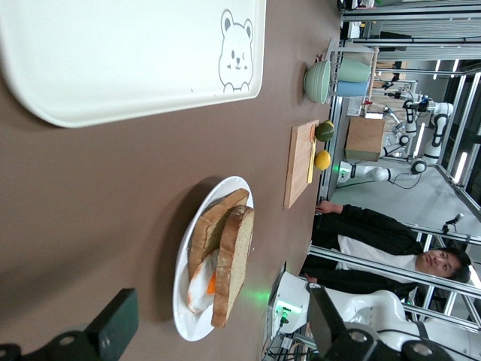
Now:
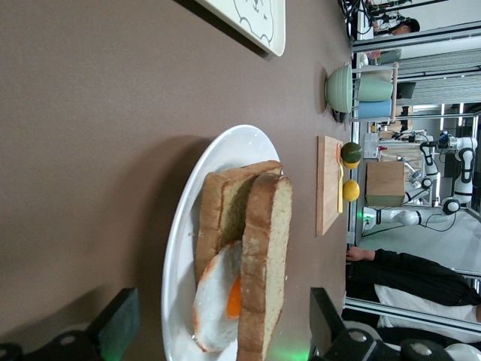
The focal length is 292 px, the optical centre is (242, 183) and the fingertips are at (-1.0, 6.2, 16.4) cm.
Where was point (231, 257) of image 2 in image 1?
[210, 261]
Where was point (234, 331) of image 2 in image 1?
[211, 301]
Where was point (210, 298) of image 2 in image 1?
[197, 286]
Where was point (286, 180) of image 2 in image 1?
[248, 212]
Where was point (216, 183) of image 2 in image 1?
[203, 226]
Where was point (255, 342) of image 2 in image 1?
[222, 311]
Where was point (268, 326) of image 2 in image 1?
[231, 300]
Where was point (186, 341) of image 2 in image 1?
[184, 308]
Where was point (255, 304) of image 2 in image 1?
[223, 292]
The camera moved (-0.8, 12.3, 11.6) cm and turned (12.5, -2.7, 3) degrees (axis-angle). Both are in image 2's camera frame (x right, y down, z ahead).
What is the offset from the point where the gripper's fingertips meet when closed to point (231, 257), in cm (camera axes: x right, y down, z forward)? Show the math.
In image 1: (210, 261)
Lens distortion: small
Corrected for the turn = (210, 261) rotated by (-12.5, 2.7, -3) degrees = (228, 336)
Disparity in y = 336 - 257 = 79 px
Pixels from centre = 336 - 183 = 153 px
Depth = (focal length * move down - pixels from centre * move ahead) / disparity = (292 * 12.3 - 153 * 11.6) / 79 = (3591.6 - 1774.8) / 79 = 1816.8 / 79 = 23.0 cm
Right of the camera = (x - centre x) * depth / focal length = (231 - 242) * 23.0 / 292 = -0.9 cm
Down from the camera = (y - centre y) * depth / focal length = (257 - 183) * 23.0 / 292 = 5.8 cm
Offset = (right, down, depth) - fingertips = (-0.9, 5.8, 23.0) - (-1.0, 6.2, 16.4) = (0.1, -0.4, 6.6) cm
Between the fingers? no
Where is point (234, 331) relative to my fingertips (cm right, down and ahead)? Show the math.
In image 1: (211, 301)
Lens distortion: small
Corrected for the turn = (211, 301) rotated by (-12.5, 2.7, -3) degrees = (231, 384)
Disparity in y = 384 - 331 = 53 px
Pixels from centre = 384 - 183 = 201 px
Depth = (focal length * move down - pixels from centre * move ahead) / disparity = (292 * 12.3 - 201 * 11.6) / 53 = (3591.6 - 2331.6) / 53 = 1260 / 53 = 23.8 cm
Right of the camera = (x - centre x) * depth / focal length = (234 - 242) * 23.8 / 292 = -0.7 cm
Down from the camera = (y - centre y) * depth / focal length = (331 - 183) * 23.8 / 292 = 12.1 cm
Offset = (right, down, depth) - fingertips = (-0.7, 12.1, 23.8) - (-1.0, 6.2, 16.4) = (0.3, 5.9, 7.4) cm
Between the fingers? no
